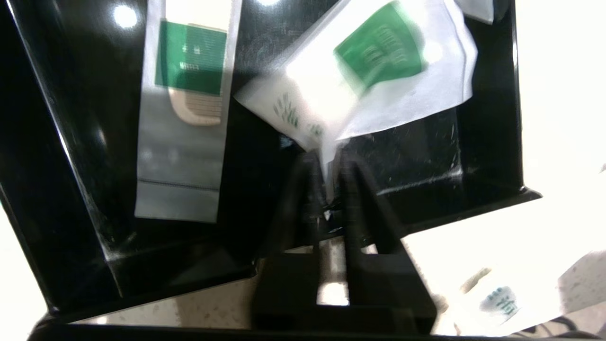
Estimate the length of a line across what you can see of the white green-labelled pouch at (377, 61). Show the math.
Real span ≈ 8.6 cm
Edges: (258, 115), (464, 23)
Span in the image = √((464 - 258)² + (115 - 23)²) = 226 px
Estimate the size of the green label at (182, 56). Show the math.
Real span ≈ 2.9 cm
Edges: (157, 52), (223, 63)
Span in the image = √((223 - 157)² + (63 - 52)²) = 67 px
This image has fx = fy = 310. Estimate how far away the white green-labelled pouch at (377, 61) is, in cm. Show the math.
Depth = focal length · real span / span in the image = 310 · 8.6 / 226 = 11.8 cm
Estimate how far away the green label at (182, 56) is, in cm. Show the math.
Depth = focal length · real span / span in the image = 310 · 2.9 / 67 = 13.4 cm
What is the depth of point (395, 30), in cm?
11.0
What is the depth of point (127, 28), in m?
0.138
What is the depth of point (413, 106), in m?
0.122
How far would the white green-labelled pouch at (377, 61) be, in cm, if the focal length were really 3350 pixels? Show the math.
Depth = focal length · real span / span in the image = 3350 · 8.6 / 226 = 127.5 cm
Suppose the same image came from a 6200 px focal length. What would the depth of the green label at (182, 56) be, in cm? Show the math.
Depth = focal length · real span / span in the image = 6200 · 2.9 / 67 = 268.4 cm
